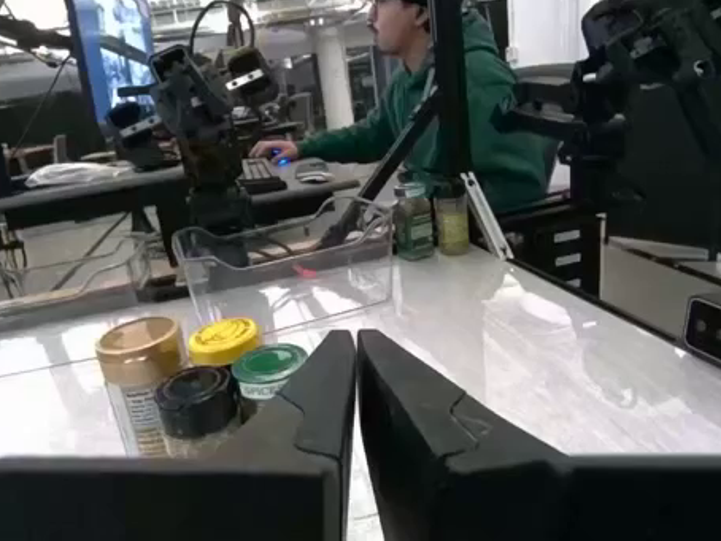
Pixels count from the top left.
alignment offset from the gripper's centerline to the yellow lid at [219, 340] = left by 69 mm, down by 109 mm
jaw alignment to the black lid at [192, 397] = left by 73 mm, down by 110 mm
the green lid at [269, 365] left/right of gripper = left
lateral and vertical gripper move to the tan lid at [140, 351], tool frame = left by 120 mm, down by 114 mm
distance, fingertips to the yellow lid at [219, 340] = 242 mm
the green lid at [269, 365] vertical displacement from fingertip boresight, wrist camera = down by 102 mm
